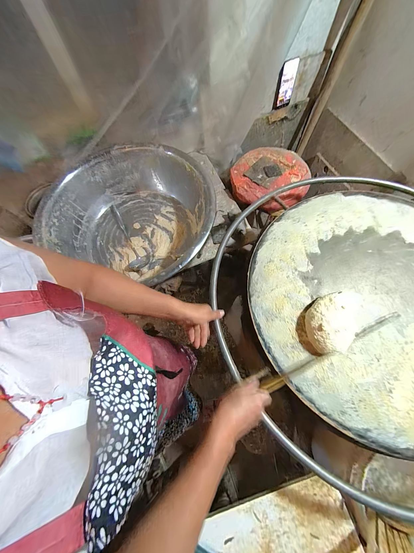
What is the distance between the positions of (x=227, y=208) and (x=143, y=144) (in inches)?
16.03

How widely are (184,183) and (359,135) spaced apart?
800 mm

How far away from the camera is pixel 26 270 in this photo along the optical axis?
191 mm

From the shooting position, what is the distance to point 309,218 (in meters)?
0.584

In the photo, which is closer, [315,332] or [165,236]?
[315,332]

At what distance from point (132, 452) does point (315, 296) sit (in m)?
0.470

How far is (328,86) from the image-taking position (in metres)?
0.865

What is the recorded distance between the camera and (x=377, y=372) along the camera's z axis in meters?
0.428

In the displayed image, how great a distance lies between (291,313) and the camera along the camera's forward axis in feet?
1.592

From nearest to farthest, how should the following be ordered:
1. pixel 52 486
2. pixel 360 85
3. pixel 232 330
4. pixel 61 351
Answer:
pixel 52 486, pixel 61 351, pixel 360 85, pixel 232 330

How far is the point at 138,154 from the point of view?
797 millimetres

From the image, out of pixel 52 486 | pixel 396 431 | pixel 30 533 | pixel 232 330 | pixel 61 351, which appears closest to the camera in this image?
pixel 30 533

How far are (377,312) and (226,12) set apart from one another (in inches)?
38.46

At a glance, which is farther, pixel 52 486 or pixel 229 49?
pixel 229 49

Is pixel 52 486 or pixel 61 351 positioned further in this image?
pixel 61 351

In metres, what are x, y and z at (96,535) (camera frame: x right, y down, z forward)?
(-0.086, 0.202, 0.157)

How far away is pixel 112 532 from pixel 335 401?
0.427m

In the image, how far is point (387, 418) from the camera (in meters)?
0.398

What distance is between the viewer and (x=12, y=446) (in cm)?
14.8

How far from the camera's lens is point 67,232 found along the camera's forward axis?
75.7cm

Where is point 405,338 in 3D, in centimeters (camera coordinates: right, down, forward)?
(44.3, 13.9, 44.7)

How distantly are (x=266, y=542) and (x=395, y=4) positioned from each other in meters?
1.550

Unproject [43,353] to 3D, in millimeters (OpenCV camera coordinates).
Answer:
(-149, 70, 182)
